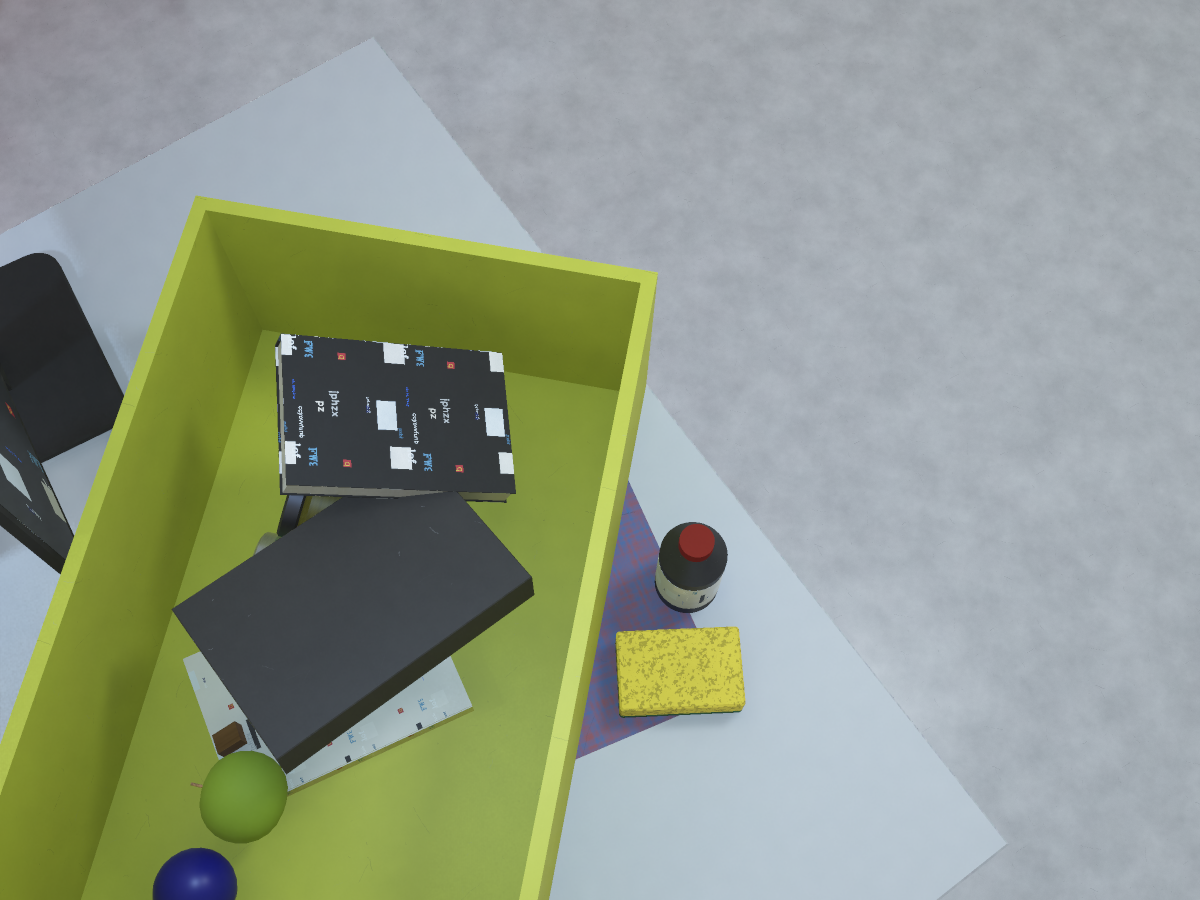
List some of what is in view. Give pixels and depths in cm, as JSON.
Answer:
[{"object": "book", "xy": [391, 420], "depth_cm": 108.0}, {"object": "block", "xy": [229, 739], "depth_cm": 113.1}]

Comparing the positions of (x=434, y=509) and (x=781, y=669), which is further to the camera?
(x=781, y=669)

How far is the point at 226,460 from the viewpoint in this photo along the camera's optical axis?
49.91 inches

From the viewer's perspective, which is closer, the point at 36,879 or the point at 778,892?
the point at 36,879

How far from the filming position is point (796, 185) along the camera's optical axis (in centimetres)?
222.1

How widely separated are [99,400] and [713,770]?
68.3cm

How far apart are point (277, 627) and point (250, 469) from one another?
0.931 ft

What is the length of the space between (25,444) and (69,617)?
0.22 metres

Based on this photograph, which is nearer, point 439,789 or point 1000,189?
point 439,789

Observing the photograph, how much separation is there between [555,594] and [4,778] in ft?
1.59

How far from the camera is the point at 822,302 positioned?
213.6 cm

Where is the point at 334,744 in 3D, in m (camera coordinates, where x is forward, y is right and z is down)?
(1.147, -0.230, 0.256)

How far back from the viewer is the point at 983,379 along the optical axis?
2.09 metres

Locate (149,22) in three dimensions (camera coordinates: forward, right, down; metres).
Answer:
(2.334, -0.796, -0.755)

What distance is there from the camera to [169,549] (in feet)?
3.86

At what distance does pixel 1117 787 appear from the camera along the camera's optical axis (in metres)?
1.85

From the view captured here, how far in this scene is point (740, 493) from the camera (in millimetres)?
2007

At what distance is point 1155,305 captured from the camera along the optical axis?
84.32 inches
